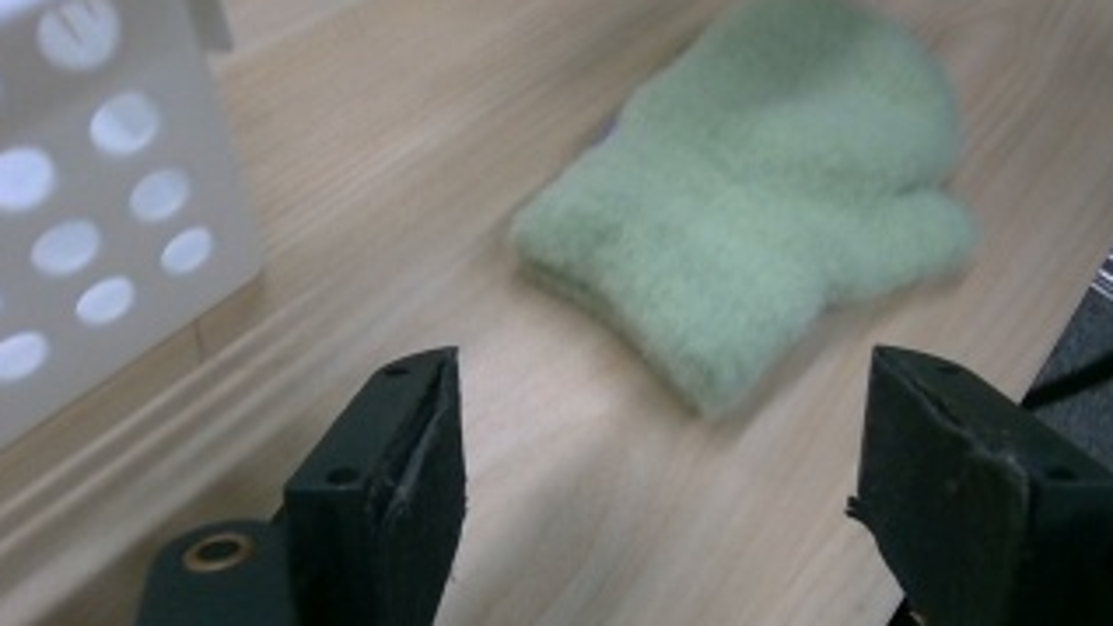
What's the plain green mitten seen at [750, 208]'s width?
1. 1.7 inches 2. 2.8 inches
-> 2
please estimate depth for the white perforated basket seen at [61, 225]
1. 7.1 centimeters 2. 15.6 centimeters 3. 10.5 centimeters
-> 3
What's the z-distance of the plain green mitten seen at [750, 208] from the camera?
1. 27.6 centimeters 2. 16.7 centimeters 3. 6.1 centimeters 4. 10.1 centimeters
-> 2
